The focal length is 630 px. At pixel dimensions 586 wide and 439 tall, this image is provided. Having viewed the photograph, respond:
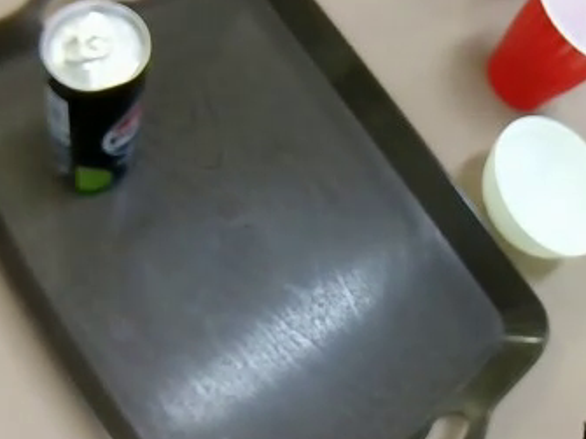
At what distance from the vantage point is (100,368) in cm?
34.9

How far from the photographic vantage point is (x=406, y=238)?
44.3 cm

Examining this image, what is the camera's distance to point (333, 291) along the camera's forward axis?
16.21 inches

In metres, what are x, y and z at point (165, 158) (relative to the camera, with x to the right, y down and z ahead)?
(-0.084, -0.039, 0.408)

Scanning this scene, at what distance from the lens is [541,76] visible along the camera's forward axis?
48.0 cm

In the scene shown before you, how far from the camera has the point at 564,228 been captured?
0.439 m

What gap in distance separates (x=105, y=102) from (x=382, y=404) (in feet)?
0.818

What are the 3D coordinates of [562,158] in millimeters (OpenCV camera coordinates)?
(207, -48, 457)

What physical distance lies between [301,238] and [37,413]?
0.657ft

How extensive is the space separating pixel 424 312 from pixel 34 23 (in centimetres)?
33.4

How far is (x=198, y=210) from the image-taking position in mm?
402

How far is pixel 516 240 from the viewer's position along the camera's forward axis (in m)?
0.440

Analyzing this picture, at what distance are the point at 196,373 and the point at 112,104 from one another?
164 millimetres

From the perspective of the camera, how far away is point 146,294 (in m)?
0.373

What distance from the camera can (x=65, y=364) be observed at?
1.099 feet

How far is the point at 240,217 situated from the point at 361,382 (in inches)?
5.15

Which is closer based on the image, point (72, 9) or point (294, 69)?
point (72, 9)

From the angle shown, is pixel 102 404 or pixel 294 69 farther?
pixel 294 69

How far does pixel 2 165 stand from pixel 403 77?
31.8 centimetres

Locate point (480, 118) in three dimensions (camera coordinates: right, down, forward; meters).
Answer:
(0.160, -0.088, 0.523)
